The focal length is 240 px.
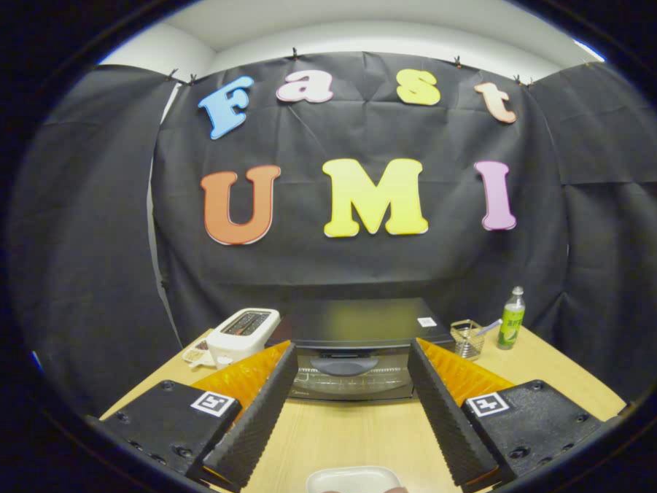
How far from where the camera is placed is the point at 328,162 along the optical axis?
761 millimetres

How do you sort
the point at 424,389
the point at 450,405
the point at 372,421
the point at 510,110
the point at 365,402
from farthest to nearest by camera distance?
the point at 510,110 → the point at 365,402 → the point at 372,421 → the point at 424,389 → the point at 450,405

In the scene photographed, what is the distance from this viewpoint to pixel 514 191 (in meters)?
0.695

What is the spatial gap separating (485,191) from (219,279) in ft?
3.371

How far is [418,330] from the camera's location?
0.372 m

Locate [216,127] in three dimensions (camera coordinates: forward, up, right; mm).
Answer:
(751, 554, -471)

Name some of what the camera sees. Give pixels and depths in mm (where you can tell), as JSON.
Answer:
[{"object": "counter", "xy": [350, 432]}, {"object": "curved handle", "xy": [344, 365], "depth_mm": 304}]

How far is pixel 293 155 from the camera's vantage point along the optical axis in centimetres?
75.9

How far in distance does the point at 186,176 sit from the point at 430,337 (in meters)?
0.968

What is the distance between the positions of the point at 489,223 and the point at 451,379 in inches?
32.50

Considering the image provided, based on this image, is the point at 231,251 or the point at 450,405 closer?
the point at 450,405

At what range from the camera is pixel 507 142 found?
2.268 feet

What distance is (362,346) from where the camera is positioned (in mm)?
339

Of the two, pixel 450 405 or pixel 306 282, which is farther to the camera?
pixel 306 282

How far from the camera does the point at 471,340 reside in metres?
0.441

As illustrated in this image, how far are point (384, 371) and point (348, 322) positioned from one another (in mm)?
133

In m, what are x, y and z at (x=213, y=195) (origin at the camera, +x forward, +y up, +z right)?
(0.759, 0.214, -0.423)

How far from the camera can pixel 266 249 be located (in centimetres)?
75.3
